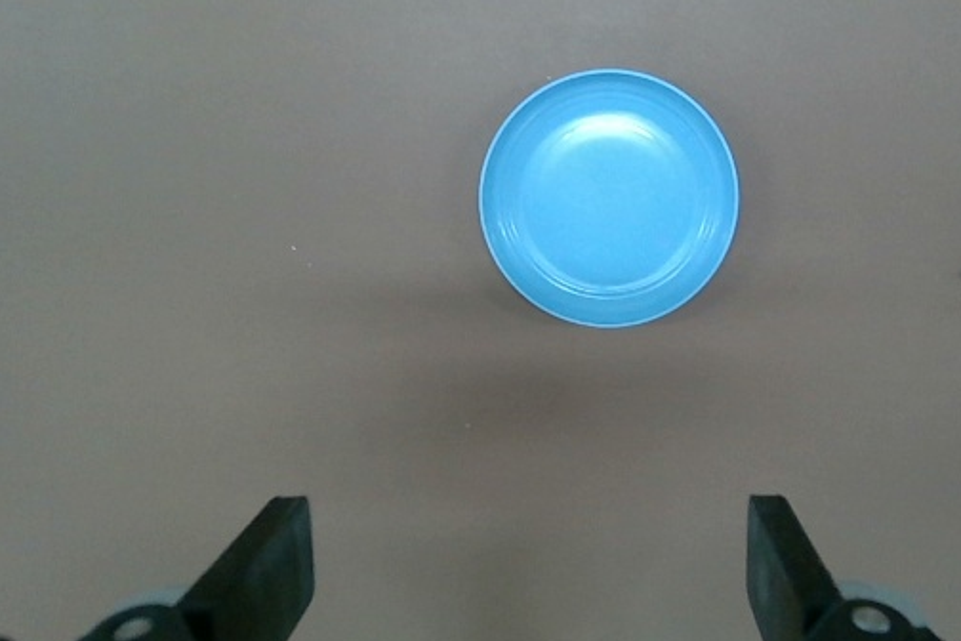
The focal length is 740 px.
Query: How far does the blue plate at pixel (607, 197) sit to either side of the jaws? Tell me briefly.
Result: Should be 33 mm right.
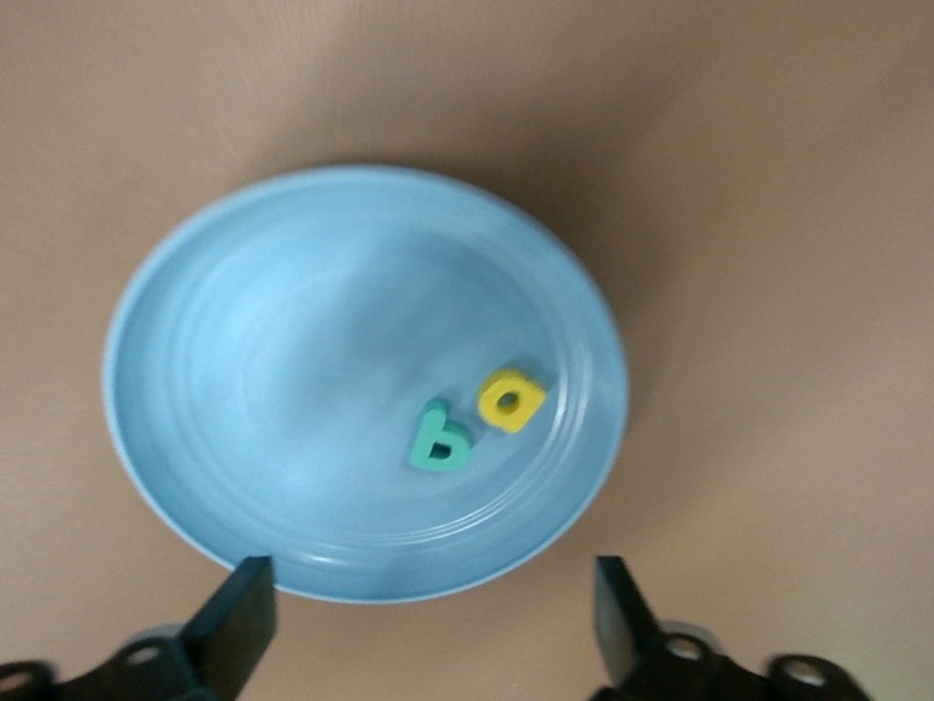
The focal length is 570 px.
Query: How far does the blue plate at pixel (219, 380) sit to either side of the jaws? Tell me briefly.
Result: Should be 90 mm left.
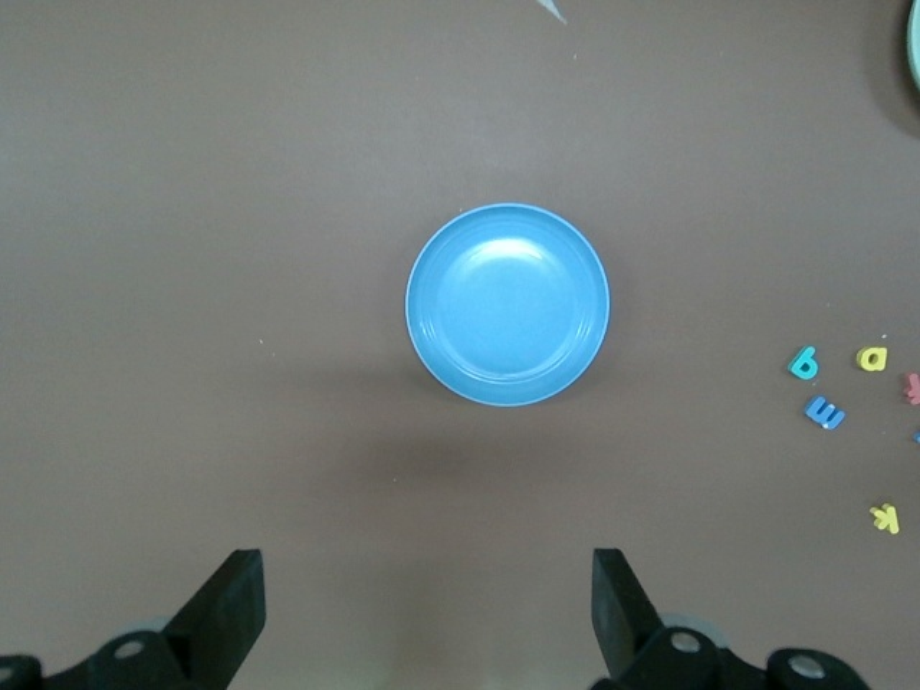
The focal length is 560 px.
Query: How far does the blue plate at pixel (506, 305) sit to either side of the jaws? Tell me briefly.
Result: Should be 52 mm right.
